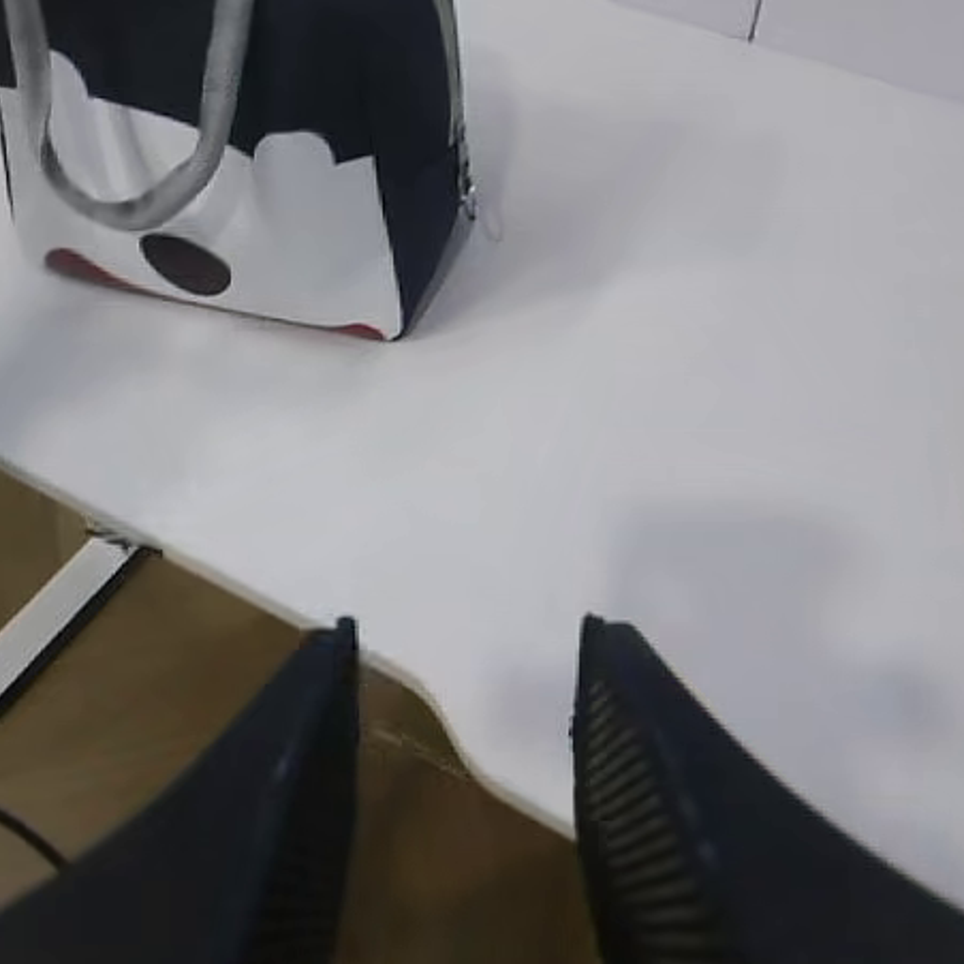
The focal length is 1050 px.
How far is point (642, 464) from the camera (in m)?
0.542
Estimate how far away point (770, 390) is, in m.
0.575
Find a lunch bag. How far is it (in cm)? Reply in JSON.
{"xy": [246, 161], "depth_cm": 50.1}
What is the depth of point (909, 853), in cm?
42.3
